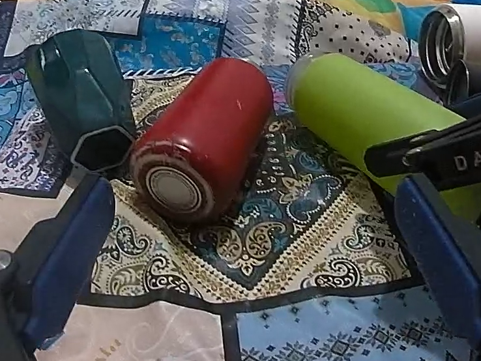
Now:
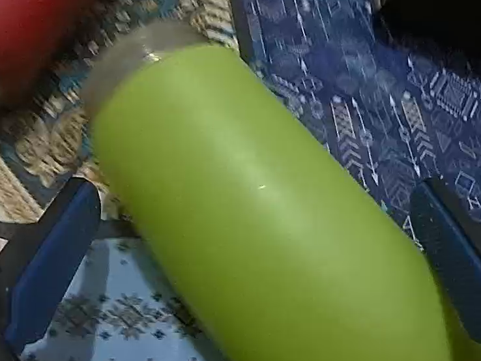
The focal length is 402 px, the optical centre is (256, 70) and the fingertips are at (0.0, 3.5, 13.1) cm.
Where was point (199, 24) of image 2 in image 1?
[335, 163]
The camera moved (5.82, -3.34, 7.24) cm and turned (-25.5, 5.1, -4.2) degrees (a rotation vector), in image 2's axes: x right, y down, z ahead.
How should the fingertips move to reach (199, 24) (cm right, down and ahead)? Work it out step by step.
Same point in image 1: (335, 163)
Lens distortion: small
Without the rotation = (335, 163) rotated by (25.5, -5.1, 4.2) degrees = (297, -15)
Shift in x = 297 - 199 = 98 px
Pixels from centre = 297 - 256 = 41 px
Depth = (focal length * move right - pixels from centre * move ahead) / shift = (402 * 5.82 - 41 * 7.24) / 98 = (2339.64 - 296.84) / 98 = 2042.8 / 98 = 20.8 cm
Right of the camera = (x - centre x) * depth / focal length = (199 - 256) * 20.8 / 402 = -2.9 cm
Down from the camera = (y - centre y) * depth / focal length = (24 - 70) * 20.8 / 402 = -2.4 cm
From the fingertips = (right, down, depth) - fingertips = (-2.9, -2.4, 20.8) - (0.0, 3.5, 13.1) = (-2.9, -5.9, 7.7) cm
Between the fingers? no
